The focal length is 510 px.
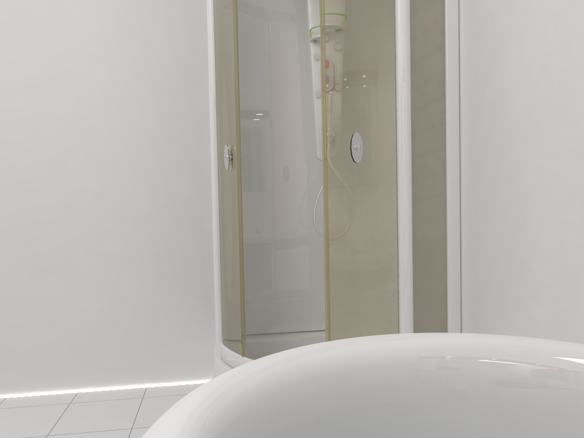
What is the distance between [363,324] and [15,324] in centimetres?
175

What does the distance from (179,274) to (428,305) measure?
1.31 m

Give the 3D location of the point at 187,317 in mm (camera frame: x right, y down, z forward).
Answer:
(-536, 507, 2605)

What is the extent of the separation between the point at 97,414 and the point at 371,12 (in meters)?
2.03

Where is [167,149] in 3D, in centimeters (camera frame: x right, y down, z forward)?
(-63, -35, 256)

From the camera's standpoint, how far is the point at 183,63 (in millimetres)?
2556

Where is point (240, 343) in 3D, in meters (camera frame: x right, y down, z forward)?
(-0.21, 0.51, 2.08)

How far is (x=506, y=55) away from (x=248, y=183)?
1.41 meters

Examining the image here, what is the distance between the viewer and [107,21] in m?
2.49

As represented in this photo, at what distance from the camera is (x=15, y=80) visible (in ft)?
8.00

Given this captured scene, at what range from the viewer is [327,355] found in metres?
0.97

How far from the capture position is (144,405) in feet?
7.69

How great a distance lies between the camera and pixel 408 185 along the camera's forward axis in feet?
5.87

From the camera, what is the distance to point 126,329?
2561 mm

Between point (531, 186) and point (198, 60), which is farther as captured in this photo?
point (198, 60)

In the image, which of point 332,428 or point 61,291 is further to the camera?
point 61,291

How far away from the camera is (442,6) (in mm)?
1827

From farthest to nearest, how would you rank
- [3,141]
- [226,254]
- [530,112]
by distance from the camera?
1. [3,141]
2. [226,254]
3. [530,112]

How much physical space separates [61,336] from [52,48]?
4.64ft

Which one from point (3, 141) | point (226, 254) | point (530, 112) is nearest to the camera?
point (530, 112)

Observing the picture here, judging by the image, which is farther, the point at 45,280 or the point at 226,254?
the point at 45,280

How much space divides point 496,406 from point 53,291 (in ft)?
7.18

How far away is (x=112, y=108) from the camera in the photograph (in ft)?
8.24
